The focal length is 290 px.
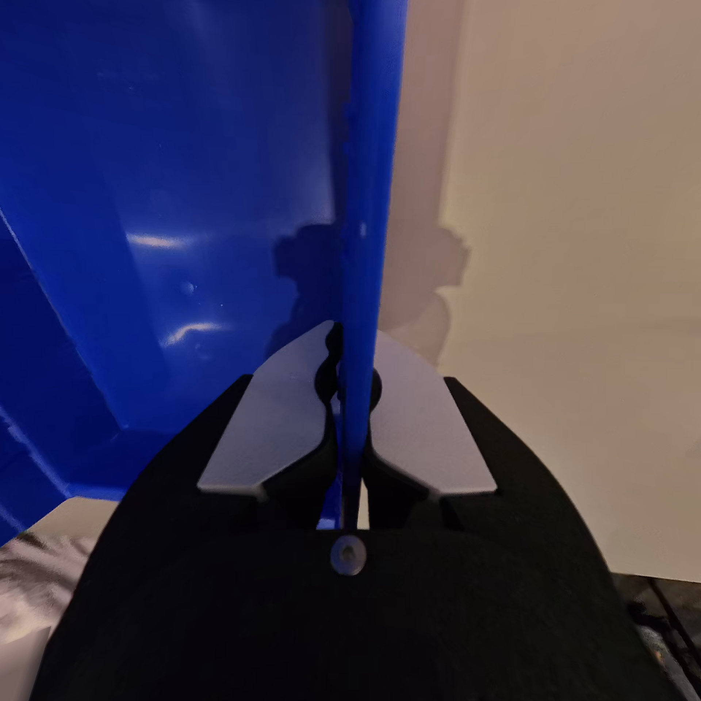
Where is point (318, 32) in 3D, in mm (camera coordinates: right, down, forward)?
(-12, -115, 106)

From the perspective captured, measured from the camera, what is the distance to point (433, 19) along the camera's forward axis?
0.10 metres

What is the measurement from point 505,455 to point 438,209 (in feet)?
0.36

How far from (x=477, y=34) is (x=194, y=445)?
161 mm

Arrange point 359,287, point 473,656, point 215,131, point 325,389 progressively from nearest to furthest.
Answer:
point 473,656
point 359,287
point 325,389
point 215,131

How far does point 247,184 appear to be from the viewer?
13.5cm

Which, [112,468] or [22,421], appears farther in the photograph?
[112,468]

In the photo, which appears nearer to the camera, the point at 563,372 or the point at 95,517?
the point at 563,372

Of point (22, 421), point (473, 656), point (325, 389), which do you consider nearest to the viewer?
point (473, 656)

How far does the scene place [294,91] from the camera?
11.6 cm

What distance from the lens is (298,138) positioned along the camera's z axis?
0.406 feet

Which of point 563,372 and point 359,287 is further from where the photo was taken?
point 563,372

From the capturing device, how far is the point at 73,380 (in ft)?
0.65

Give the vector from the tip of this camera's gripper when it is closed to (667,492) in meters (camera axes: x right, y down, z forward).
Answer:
(0.240, 0.117, 0.080)

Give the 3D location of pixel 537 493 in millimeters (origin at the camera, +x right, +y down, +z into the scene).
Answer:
(40, 30, 62)

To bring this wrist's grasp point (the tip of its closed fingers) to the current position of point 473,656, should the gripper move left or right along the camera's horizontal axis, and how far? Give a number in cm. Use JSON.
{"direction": "right", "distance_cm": 1.7}

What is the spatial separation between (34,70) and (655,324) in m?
0.31

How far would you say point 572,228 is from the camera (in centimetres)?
13.3

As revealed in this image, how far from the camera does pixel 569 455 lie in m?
0.21

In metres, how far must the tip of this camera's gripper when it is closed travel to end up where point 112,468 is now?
0.20

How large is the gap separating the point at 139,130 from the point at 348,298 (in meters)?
0.14

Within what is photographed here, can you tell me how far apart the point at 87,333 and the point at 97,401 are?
5.5 cm

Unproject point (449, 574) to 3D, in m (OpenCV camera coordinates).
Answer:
(0.016, 0.035, 0.047)

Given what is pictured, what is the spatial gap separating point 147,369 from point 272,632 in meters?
0.21

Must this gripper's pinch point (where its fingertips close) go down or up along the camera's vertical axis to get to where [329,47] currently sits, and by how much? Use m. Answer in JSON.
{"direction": "up", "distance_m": 0.101}

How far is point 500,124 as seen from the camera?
0.381 ft

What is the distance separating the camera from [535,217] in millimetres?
132
